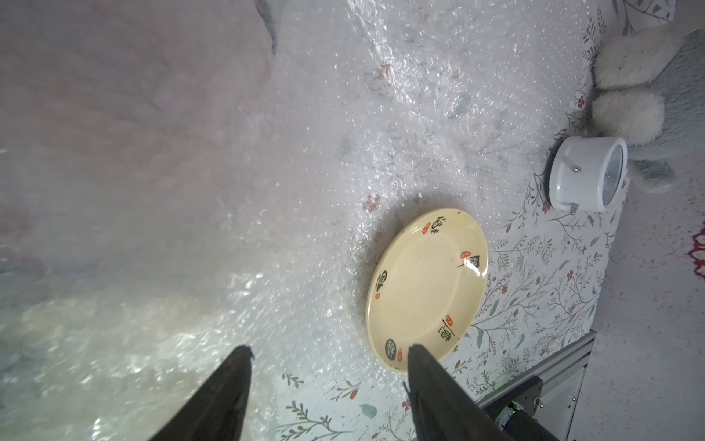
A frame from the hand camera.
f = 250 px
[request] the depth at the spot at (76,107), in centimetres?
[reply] Estimated at 11.1 centimetres.
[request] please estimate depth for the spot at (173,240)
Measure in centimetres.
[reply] Estimated at 13.8 centimetres.
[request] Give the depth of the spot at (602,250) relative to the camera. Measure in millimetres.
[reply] 419 millimetres from the camera.
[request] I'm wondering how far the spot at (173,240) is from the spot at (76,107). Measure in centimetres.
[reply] Around 7.0 centimetres.
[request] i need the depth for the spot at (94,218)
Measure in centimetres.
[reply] 12.1 centimetres.
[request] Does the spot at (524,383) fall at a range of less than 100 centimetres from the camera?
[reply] yes
